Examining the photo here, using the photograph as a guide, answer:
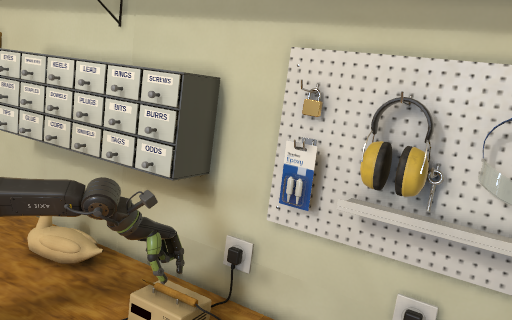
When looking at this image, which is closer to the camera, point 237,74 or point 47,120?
point 237,74

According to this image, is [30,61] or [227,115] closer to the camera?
[227,115]

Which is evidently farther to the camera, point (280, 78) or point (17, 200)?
point (280, 78)

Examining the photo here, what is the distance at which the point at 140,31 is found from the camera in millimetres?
1239

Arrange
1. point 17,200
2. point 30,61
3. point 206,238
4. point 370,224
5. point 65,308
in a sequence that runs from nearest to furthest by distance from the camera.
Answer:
1. point 17,200
2. point 370,224
3. point 65,308
4. point 206,238
5. point 30,61

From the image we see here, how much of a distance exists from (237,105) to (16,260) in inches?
30.15

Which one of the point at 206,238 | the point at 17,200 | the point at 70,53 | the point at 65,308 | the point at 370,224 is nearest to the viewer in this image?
the point at 17,200

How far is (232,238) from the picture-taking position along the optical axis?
1.12m

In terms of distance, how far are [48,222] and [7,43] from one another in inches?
29.54

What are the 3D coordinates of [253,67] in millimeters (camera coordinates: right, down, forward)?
(-6, -231, 1061)

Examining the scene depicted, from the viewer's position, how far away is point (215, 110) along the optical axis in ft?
3.68

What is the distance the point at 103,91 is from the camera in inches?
43.87

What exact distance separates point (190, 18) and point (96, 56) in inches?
15.12

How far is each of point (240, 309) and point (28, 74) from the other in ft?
2.97

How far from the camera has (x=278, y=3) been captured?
1.01 m

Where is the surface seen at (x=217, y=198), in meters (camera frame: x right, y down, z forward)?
(-0.104, 0.104, 1.150)

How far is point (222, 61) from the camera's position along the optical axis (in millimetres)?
1106

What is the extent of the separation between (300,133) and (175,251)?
1.275 feet

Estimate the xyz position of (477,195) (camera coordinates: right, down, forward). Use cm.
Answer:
(42.4, 6.8, 81.3)

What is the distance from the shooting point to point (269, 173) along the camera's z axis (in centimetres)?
106.3

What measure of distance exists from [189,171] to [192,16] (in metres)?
0.42

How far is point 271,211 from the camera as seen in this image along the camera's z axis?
1.04m

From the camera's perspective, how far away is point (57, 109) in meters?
1.21
